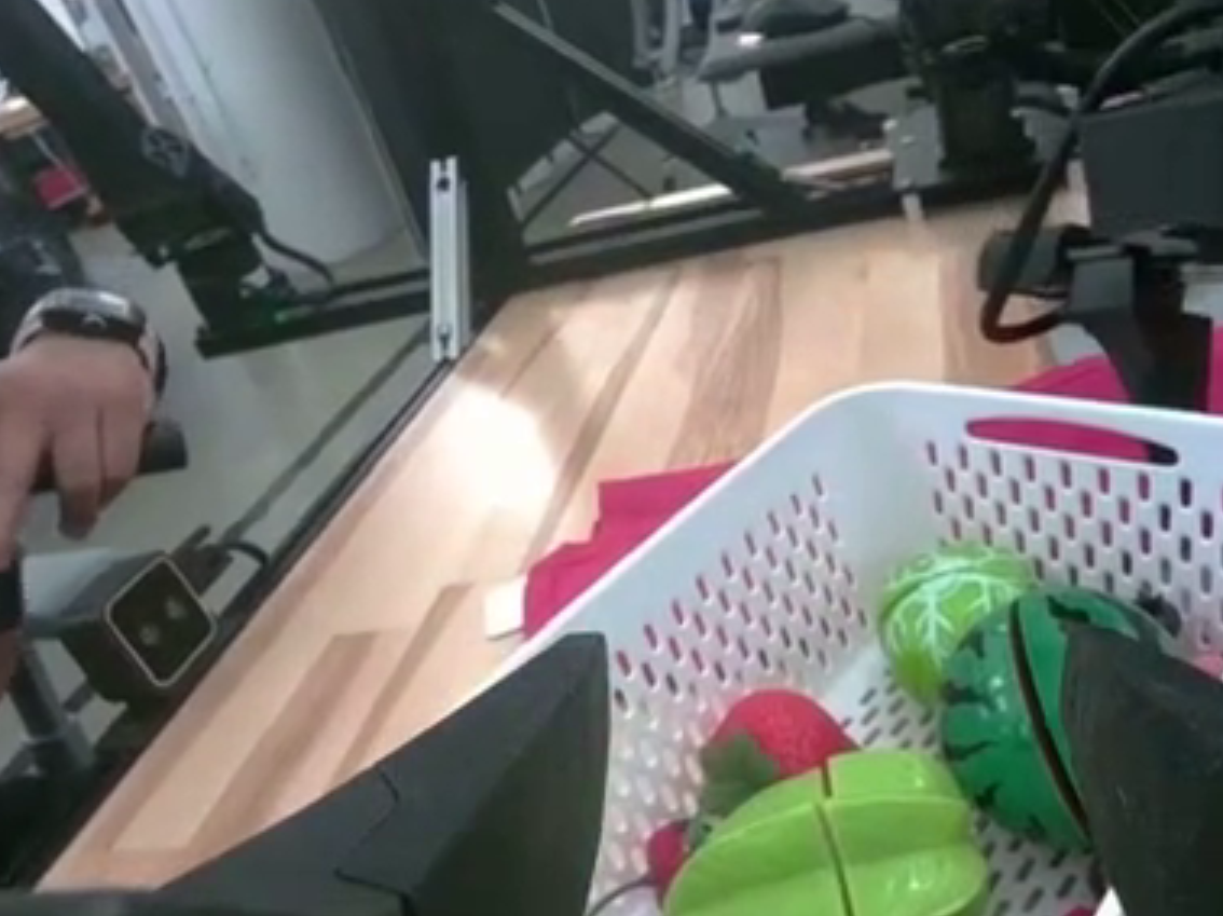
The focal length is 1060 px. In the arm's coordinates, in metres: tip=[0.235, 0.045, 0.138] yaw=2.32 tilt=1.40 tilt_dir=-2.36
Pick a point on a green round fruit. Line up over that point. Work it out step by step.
Green round fruit: at (1004, 674)
Where the gripper would land: below the image
Gap right in the image ≈ 0.033 m
Gap up in the image ≈ 0.114 m
Image right, in the arm's axes = (cos(yaw), sin(yaw)) = (cos(2.32), sin(2.32)) = (-0.681, 0.732)
Image up, in the arm's axes = (-sin(yaw), cos(yaw)) = (-0.732, -0.681)
Move = gap right × image right + gap up × image up = 0.033 × (-0.681, 0.732) + 0.114 × (-0.732, -0.681) = (-0.106, -0.053) m
New position = tip + move = (0.235, 0.045) + (-0.106, -0.053) = (0.129, -0.008) m
Length of the move = √((-0.106)² + (-0.053)²) = 0.119 m
Already lined up (within 0.02 m)? 0.119 ≥ 0.02, so no
